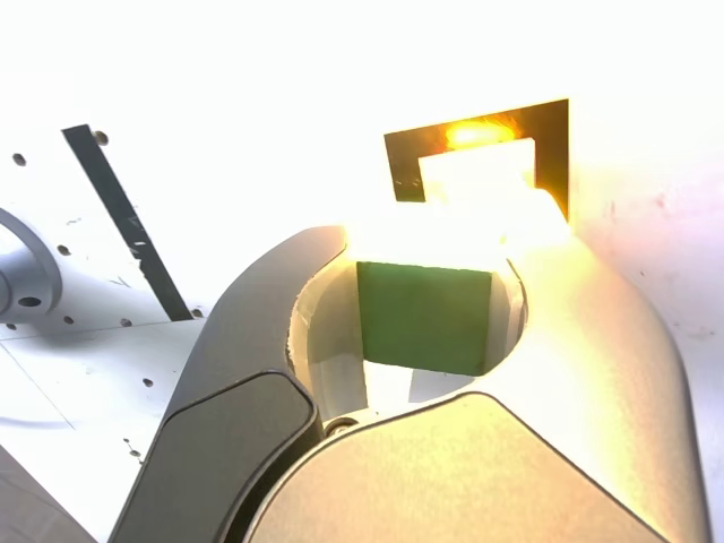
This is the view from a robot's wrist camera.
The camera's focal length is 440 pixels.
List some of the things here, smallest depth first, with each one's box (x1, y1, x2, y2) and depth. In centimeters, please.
- black strip: [385, 100, 569, 219], 23.1 cm
- black strip: [62, 124, 192, 321], 26.9 cm

